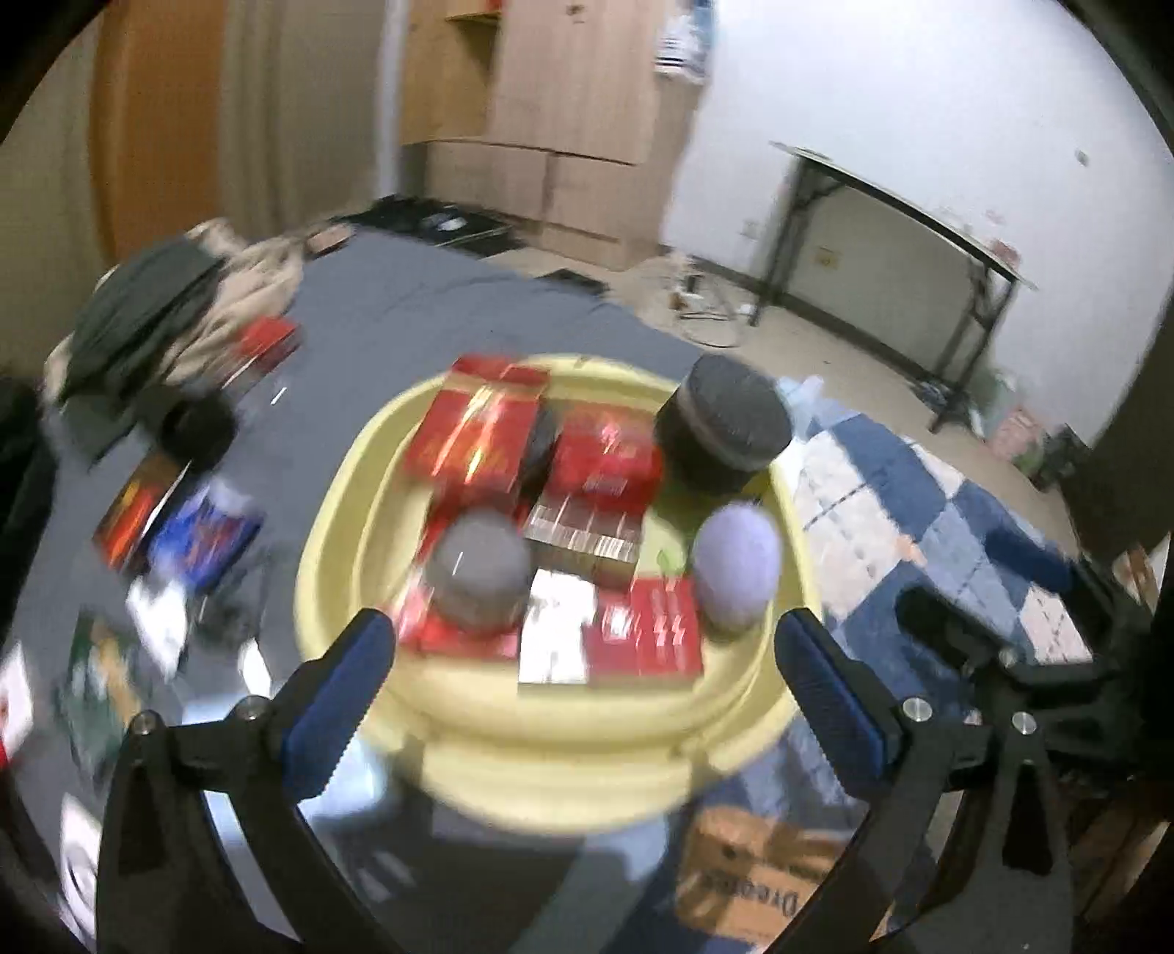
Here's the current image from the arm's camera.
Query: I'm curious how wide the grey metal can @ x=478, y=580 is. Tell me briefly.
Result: Approximately 4.4 cm.
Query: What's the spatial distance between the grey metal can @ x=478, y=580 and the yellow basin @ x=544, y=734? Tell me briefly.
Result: ~6.9 cm
